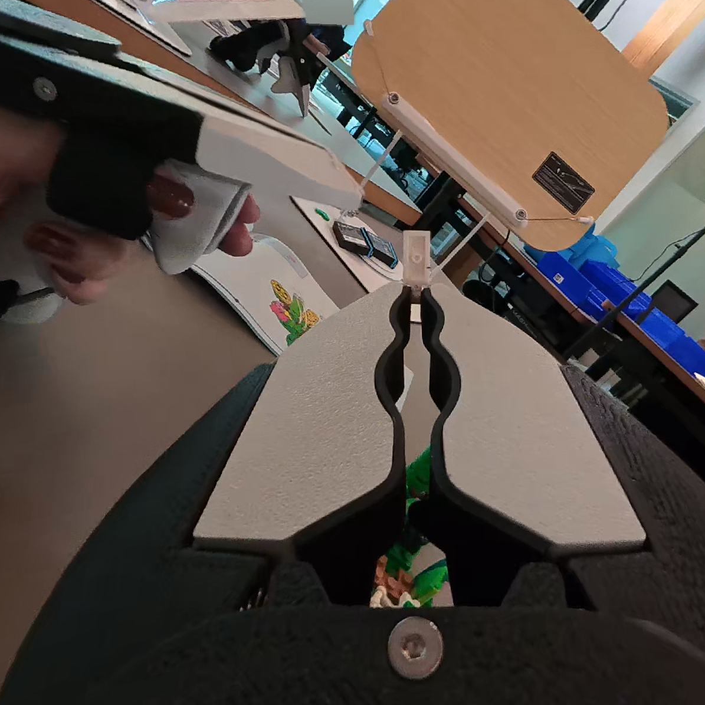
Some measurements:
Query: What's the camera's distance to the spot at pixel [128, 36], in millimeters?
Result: Roughly 484 mm
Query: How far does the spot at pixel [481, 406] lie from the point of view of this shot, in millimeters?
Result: Roughly 84 mm
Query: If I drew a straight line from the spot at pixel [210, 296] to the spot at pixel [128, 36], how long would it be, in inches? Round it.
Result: Roughly 14 in
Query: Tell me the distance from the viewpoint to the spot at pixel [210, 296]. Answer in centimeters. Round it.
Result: Roughly 32 cm
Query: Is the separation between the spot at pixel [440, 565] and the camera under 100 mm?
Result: No
